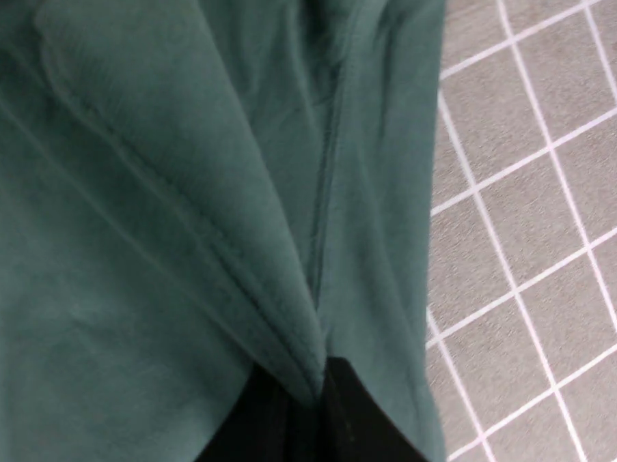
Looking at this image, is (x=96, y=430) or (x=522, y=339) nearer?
(x=96, y=430)

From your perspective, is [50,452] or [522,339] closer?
[50,452]

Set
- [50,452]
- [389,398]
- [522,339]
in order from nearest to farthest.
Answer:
1. [50,452]
2. [389,398]
3. [522,339]

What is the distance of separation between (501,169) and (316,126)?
85 mm

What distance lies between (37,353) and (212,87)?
0.12 m

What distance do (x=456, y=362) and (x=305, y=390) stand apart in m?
0.17

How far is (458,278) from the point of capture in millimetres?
265

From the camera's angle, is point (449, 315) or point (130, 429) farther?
point (449, 315)

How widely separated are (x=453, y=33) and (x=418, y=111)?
3.6 cm

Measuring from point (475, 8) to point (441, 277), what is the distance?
0.368 ft

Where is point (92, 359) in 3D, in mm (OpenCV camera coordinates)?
(-76, 45, 215)

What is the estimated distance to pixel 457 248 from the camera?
0.864ft

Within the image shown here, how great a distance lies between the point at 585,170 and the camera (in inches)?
11.19

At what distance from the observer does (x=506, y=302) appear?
27.4 cm

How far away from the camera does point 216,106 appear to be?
170 mm

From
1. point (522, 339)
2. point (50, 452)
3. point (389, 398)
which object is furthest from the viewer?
point (522, 339)

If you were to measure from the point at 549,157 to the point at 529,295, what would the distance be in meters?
0.06

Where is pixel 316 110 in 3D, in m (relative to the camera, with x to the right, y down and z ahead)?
(0.003, -0.047, 0.241)

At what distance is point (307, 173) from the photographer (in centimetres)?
24.2

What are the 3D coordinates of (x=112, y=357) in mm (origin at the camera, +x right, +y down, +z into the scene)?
(-69, 45, 216)

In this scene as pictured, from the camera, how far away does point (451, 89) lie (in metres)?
0.26

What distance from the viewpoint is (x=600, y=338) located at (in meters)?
0.29

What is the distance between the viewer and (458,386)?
0.27m
